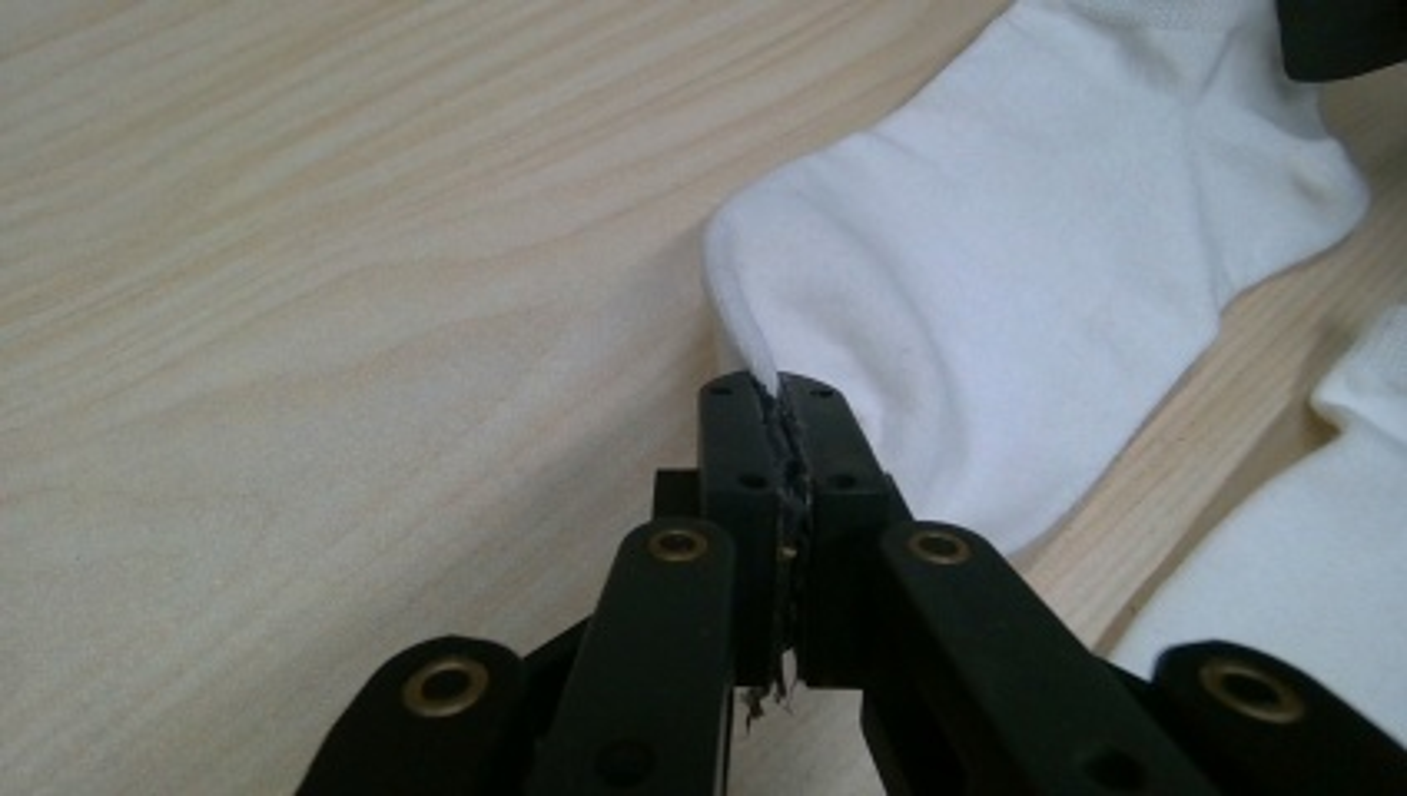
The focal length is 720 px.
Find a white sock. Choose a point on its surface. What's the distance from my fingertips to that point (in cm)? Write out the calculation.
Where the fingertips would meet: at (765, 446), depth ≈ 11.4 cm
White sock: at (983, 266), depth ≈ 14.2 cm
Forward = object depth - fingertip depth = 14.2 - 11.4 = 2.8 cm
Right of the fingertips ≈ 4.6 cm
Down from the fingertips ≈ -3.4 cm
Straight-line distance = sqrt(forward^2 + right^2 + down^2) = sqrt(2.8^2 + 4.6^2 + (-3.4)^2) = 6.4 cm
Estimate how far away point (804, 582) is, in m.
0.080
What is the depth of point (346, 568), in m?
0.113
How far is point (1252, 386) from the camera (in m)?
0.151
